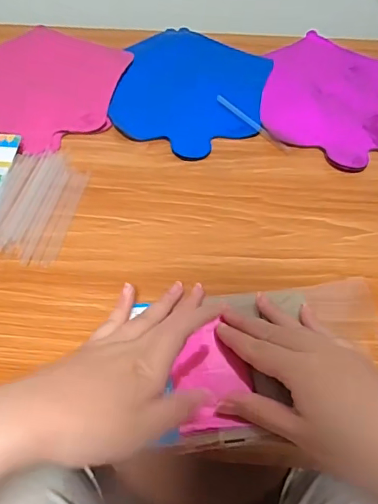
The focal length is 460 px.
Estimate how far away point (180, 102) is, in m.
0.564
